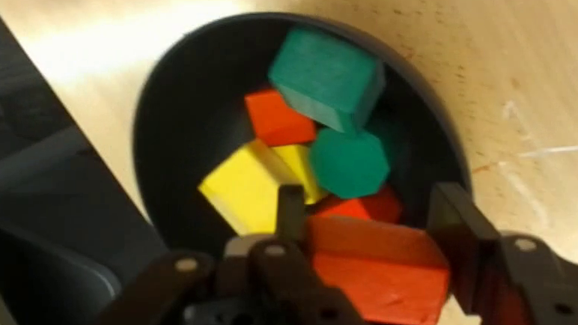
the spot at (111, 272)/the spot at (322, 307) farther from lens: the spot at (111, 272)
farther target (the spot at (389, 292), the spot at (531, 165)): the spot at (531, 165)
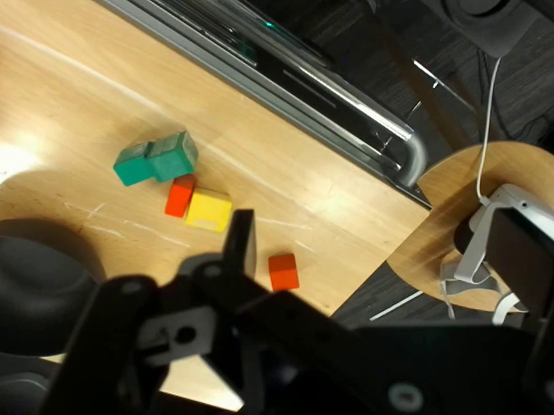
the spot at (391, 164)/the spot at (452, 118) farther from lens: the spot at (452, 118)
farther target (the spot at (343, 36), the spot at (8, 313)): the spot at (343, 36)
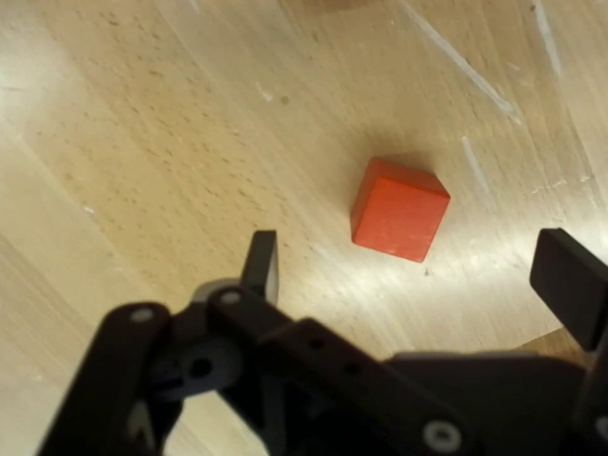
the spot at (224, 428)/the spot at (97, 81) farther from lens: the spot at (224, 428)
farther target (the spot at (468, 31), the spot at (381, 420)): the spot at (468, 31)
